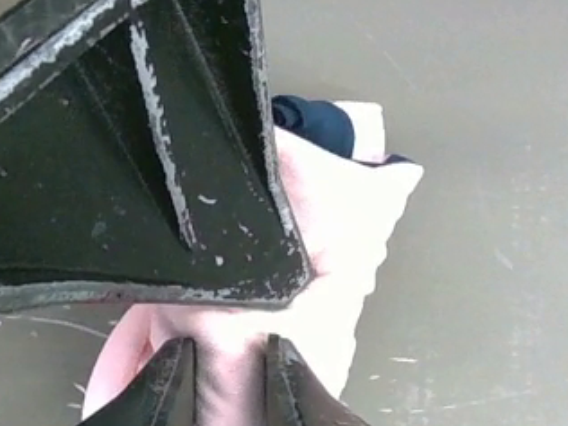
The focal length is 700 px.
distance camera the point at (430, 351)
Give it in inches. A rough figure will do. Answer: Close to 7 inches.
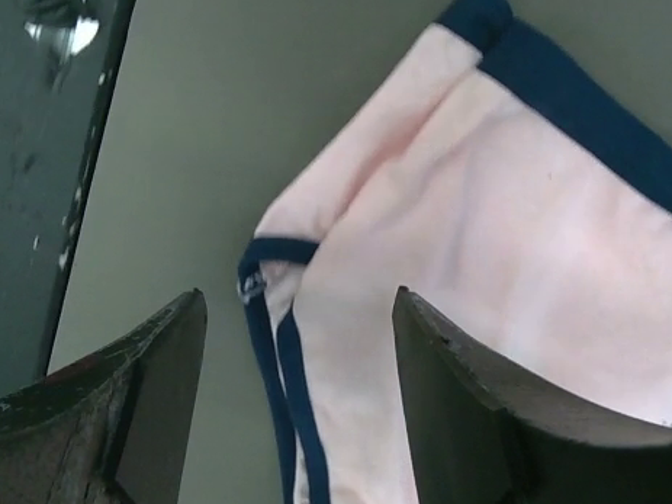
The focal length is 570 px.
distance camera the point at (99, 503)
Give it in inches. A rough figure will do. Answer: Close to 3 inches.
